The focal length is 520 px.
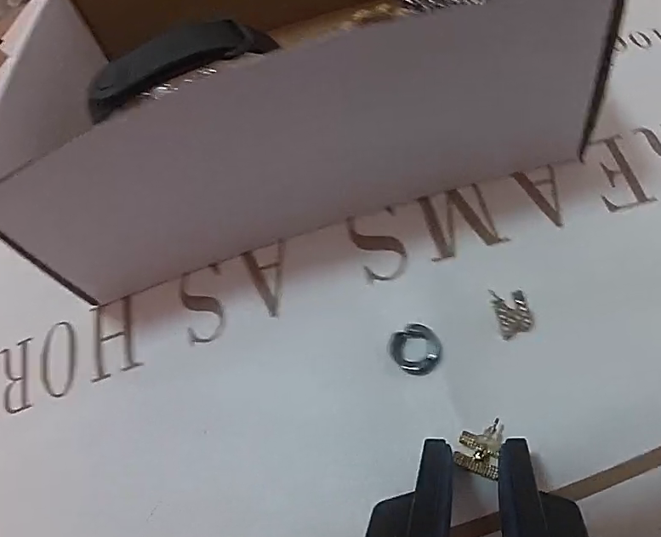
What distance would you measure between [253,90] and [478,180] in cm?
8.1

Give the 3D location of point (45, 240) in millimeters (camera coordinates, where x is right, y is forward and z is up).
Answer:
(-88, 142, 10)

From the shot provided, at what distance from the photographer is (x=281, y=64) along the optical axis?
110mm

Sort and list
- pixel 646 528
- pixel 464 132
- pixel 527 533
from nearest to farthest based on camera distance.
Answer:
pixel 527 533
pixel 646 528
pixel 464 132

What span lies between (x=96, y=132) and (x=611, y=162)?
15.5 centimetres

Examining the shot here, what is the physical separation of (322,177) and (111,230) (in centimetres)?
6.5

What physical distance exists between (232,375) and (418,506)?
7.9 cm

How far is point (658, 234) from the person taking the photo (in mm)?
139

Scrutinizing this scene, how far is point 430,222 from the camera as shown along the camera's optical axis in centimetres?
16.0

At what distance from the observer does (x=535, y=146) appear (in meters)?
0.150

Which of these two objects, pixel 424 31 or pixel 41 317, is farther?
pixel 41 317

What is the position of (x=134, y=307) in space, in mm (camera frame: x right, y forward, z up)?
(-70, 176, -12)

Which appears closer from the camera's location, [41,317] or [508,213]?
[508,213]

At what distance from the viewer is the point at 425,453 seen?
112 millimetres

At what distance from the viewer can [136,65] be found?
0.486 ft

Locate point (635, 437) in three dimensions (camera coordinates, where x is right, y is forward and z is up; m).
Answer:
(0.079, 0.115, -0.045)

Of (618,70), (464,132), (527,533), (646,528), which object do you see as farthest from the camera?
(618,70)

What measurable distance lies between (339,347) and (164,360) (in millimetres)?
60

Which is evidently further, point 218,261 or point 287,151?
point 218,261

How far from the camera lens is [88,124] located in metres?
0.194

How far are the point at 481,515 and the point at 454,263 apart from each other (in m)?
0.073

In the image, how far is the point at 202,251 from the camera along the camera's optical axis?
0.545 feet

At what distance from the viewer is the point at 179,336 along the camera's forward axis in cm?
16.6
